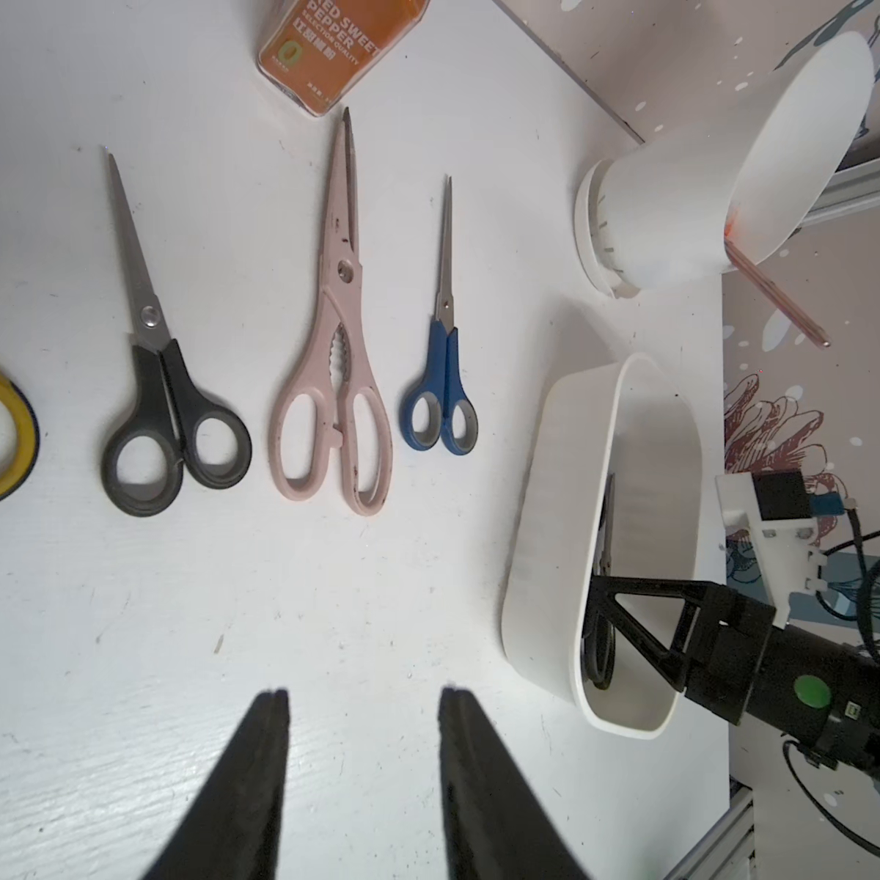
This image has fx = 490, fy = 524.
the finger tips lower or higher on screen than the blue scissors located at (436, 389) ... lower
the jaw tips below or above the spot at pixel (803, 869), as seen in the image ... above
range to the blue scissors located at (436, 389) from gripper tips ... 9in
